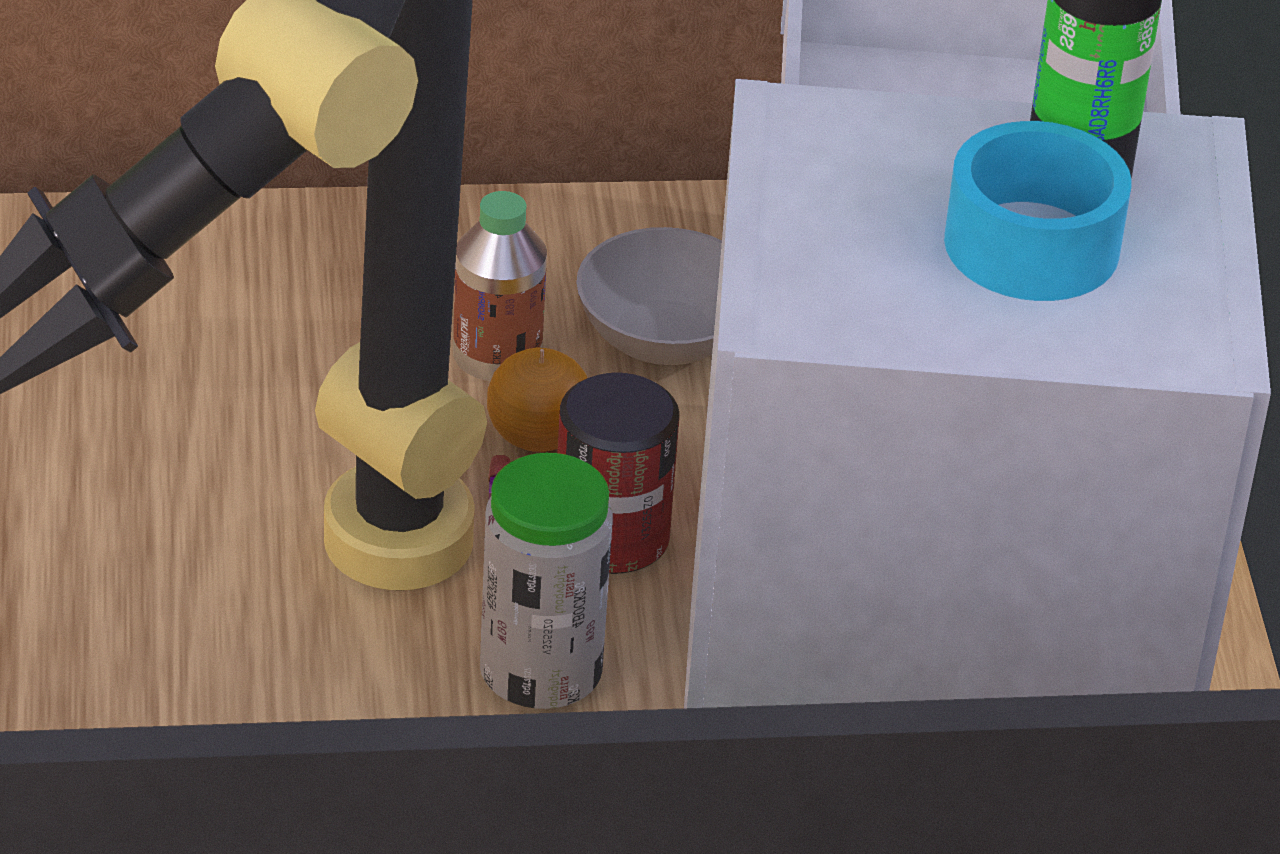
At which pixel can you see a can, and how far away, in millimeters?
[627,458], 2432 millimeters

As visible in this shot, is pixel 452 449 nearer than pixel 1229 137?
No

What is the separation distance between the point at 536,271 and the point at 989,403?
0.588 metres

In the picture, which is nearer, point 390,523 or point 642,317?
point 390,523

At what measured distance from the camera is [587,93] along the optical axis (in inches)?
111.14

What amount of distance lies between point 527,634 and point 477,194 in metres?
0.515

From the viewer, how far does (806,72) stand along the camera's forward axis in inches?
94.47

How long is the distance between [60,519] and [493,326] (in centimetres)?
31.1

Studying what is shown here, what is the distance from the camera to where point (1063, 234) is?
6.797 feet

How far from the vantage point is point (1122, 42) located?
2102 millimetres

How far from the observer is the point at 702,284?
8.852ft

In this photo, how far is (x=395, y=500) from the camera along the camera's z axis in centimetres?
245.1

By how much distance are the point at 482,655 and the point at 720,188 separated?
0.526 meters

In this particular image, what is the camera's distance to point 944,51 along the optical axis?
7.946 ft

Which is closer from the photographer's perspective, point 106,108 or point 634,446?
point 634,446

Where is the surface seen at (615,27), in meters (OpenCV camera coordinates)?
(-0.017, -0.280, 2.788)

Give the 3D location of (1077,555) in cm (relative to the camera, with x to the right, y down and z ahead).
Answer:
(23.4, 6.9, 212.9)

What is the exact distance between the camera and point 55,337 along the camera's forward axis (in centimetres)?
207.8
